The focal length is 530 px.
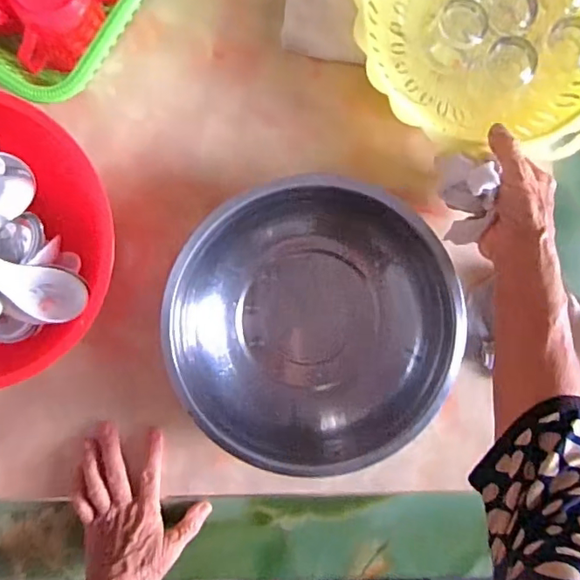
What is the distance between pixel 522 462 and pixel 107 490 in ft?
1.240

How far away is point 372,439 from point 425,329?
0.113 m

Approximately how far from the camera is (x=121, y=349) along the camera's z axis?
1.784 ft

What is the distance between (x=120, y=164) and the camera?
517 mm

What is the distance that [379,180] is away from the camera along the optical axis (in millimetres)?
522

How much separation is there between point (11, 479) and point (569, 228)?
2.054 feet

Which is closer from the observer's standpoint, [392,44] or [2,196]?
[2,196]

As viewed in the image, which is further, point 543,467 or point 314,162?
point 314,162

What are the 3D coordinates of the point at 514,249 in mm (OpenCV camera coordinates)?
(177, -32, 418)

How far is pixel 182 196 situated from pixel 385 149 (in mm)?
206

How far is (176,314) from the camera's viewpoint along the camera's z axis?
47.1 centimetres

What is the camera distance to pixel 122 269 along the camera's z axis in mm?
536

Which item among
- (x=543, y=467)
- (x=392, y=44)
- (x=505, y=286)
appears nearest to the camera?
(x=543, y=467)

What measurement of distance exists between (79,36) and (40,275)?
208 mm

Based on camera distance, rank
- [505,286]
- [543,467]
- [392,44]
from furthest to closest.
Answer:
1. [392,44]
2. [505,286]
3. [543,467]

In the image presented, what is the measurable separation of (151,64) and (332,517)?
0.484 m

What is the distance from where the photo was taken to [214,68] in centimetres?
51.9

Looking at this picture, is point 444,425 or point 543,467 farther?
point 444,425

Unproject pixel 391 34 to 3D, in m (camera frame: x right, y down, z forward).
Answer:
(0.098, -0.246, 0.509)

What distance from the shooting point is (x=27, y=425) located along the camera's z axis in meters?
0.535

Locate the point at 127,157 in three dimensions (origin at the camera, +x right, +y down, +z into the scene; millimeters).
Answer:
(-159, -130, 518)

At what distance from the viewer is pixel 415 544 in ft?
1.802

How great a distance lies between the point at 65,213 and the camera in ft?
1.579
